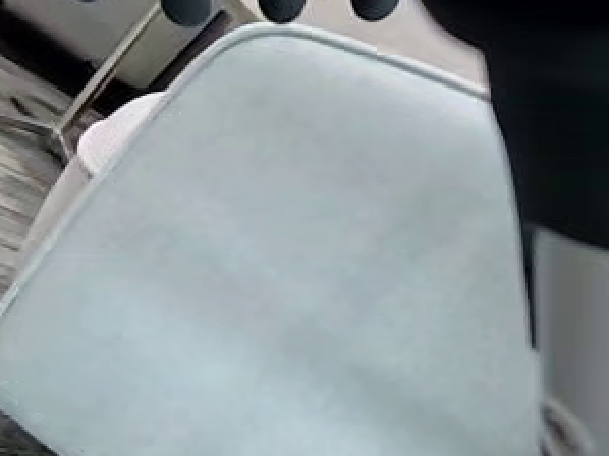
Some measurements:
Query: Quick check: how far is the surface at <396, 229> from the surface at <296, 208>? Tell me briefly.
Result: ~6.8 centimetres
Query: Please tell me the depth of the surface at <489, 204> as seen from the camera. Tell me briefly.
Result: About 41.9 centimetres from the camera.
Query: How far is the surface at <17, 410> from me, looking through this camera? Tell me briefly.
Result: 46.3 centimetres.
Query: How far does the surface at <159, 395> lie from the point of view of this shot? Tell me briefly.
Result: Around 45.3 centimetres.
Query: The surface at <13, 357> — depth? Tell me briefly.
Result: The surface at <13, 357> sits about 45.5 centimetres away.
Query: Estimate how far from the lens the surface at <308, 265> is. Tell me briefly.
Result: About 43.2 centimetres from the camera.
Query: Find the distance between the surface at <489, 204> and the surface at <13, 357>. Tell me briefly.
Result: 35.6 centimetres or so.
